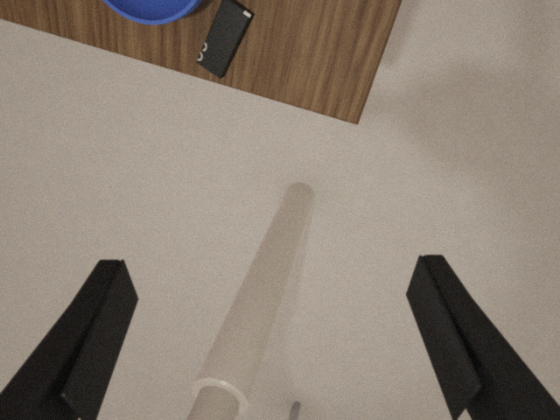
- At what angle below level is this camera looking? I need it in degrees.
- 56°.
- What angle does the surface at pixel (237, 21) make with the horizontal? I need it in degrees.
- 0°.
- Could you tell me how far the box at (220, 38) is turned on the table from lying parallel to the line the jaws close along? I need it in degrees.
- 59°.
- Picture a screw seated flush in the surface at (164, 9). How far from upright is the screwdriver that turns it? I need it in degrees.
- 57°.
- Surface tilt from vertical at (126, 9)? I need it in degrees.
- 8°.
